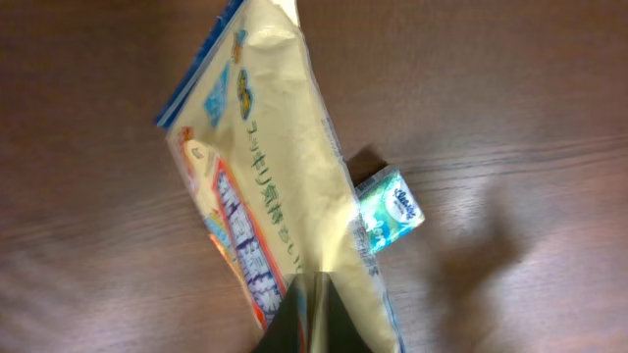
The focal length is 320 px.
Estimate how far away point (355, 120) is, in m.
0.26
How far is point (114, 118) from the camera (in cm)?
23.9
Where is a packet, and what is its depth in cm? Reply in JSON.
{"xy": [391, 212], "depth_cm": 26.3}
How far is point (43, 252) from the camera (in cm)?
26.4
